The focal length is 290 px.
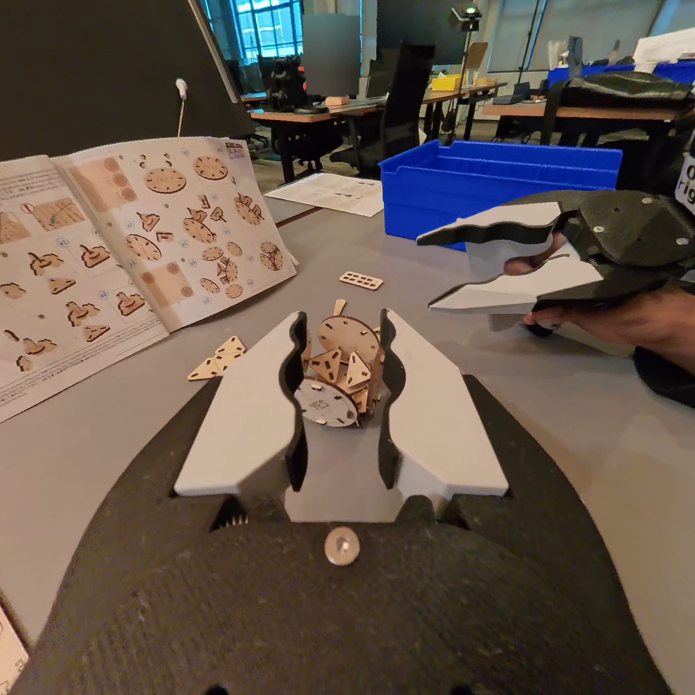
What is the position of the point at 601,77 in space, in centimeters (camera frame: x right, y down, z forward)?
(93.4, -99.4, 107.3)

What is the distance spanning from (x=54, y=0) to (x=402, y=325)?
425 millimetres

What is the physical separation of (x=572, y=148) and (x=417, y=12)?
6308mm

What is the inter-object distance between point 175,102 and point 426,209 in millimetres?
328

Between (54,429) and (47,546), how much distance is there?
9.6 centimetres

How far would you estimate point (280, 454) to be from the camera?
70 millimetres

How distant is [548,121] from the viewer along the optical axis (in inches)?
45.63

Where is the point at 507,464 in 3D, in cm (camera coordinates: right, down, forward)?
(3.7, 2.7, 6.8)

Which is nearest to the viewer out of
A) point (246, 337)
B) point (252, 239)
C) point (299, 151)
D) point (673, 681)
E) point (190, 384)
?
point (673, 681)

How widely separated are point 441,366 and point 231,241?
0.308 m

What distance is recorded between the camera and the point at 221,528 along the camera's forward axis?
57 millimetres

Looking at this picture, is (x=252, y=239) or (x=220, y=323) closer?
(x=220, y=323)

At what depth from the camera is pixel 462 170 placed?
1.752ft

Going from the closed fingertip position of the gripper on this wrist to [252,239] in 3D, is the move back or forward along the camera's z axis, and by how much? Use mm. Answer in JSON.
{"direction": "forward", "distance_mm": 195}

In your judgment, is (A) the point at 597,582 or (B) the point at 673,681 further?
(B) the point at 673,681

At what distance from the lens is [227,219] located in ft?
1.071

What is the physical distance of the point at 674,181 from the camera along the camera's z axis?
4.356ft

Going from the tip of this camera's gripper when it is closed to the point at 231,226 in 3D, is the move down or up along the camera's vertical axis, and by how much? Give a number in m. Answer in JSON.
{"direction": "up", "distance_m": 0.122}

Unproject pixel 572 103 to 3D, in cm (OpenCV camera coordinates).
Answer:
(87.6, -94.9, 113.3)

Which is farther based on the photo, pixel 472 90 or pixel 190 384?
pixel 472 90

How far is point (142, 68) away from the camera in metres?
0.302

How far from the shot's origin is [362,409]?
0.212m

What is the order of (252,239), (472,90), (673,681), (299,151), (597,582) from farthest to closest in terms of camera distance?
1. (472,90)
2. (299,151)
3. (252,239)
4. (673,681)
5. (597,582)

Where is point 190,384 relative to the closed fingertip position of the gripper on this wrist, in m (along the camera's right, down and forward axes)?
(-0.142, 0.048, 0.110)

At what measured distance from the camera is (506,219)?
0.214 meters

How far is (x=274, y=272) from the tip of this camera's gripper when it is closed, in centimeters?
24.7

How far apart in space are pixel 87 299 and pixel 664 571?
1.473 ft
